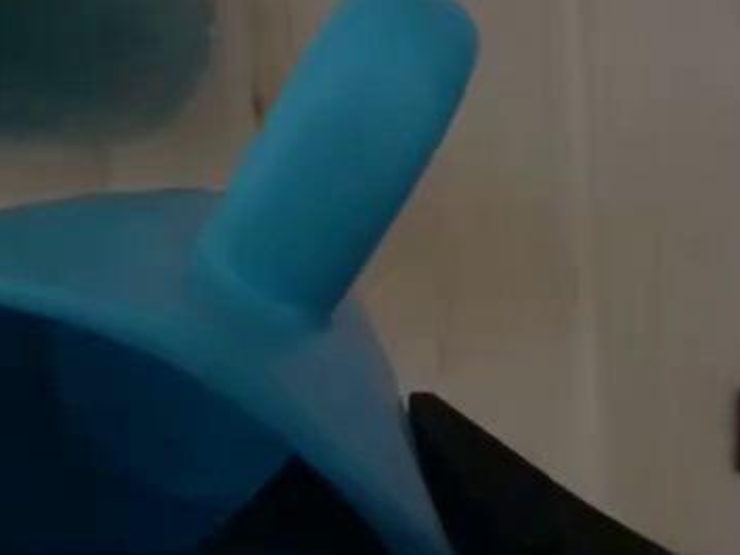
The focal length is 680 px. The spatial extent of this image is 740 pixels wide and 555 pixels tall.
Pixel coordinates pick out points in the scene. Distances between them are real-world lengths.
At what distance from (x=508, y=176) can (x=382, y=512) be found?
151 millimetres

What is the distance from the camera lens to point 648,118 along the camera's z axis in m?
0.196

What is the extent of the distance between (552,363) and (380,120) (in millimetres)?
141

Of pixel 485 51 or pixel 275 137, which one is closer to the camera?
pixel 275 137

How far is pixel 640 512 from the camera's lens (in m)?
0.210

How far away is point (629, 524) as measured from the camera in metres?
0.211

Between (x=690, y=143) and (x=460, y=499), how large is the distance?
0.159m

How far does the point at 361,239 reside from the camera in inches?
3.38

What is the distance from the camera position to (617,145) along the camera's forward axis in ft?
0.647

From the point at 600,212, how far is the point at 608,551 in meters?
0.153

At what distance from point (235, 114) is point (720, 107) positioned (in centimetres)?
13.6

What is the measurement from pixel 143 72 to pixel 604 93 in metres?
0.132

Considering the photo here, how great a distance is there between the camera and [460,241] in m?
0.202

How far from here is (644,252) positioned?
200mm

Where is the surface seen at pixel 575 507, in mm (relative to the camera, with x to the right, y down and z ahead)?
(21, 24, 69)

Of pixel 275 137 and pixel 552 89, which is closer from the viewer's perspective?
pixel 275 137

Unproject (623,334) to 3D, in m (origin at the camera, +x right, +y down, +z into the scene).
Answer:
(0.074, 0.017, 0.203)

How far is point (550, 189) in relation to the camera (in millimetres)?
199

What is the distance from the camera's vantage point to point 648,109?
0.196 m

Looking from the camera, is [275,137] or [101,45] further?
[101,45]

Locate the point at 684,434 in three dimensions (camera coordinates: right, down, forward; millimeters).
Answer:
(95, 48, 207)
